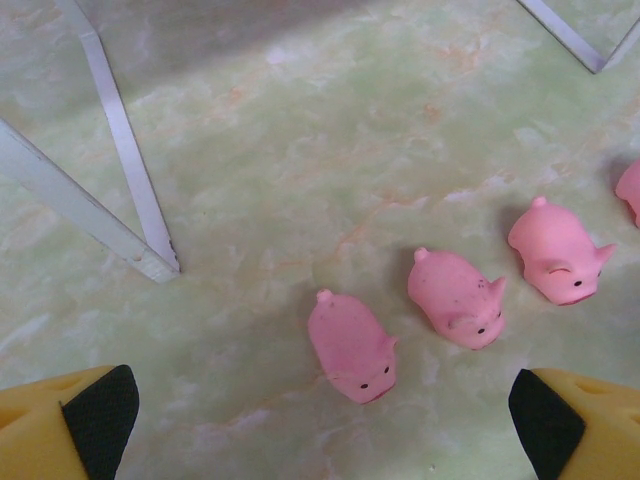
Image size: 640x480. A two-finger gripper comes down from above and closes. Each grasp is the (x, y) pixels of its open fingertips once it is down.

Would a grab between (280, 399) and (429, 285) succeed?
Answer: No

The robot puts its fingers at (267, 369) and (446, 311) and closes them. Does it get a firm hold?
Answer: No

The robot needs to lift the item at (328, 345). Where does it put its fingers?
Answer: [[300, 382], [397, 314]]

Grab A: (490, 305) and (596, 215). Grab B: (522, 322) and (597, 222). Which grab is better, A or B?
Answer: B

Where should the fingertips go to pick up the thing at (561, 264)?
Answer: [[490, 194], [609, 333]]

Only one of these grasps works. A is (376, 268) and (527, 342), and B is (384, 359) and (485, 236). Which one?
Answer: A

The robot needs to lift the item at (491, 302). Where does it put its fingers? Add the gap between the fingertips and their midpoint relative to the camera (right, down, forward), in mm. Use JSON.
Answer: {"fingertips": [[415, 349], [478, 258]], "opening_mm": 55, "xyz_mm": [60, 29, 183]}

